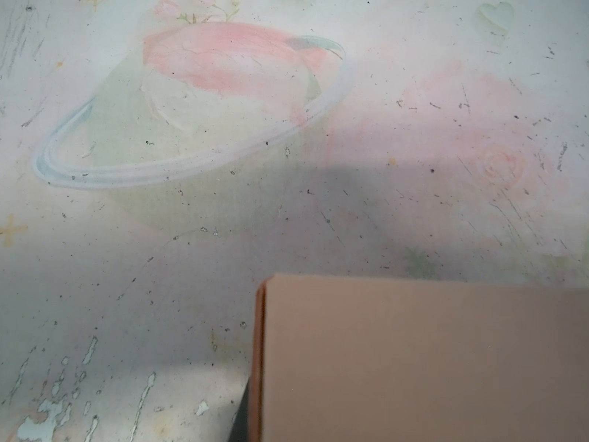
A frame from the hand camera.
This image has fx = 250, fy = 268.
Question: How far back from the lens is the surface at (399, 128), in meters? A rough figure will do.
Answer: Somewhere near 0.23 m.

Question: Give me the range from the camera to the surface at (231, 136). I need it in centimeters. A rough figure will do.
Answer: Roughly 20 cm from the viewpoint.

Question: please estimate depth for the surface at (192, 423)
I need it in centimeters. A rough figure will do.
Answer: It's roughly 14 cm from the lens.

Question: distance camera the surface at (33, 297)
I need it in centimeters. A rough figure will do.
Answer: Roughly 15 cm from the viewpoint.

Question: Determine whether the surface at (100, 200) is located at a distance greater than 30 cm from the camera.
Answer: no

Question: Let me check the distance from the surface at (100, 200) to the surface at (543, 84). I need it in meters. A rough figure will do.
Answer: Around 0.39 m, point to point.

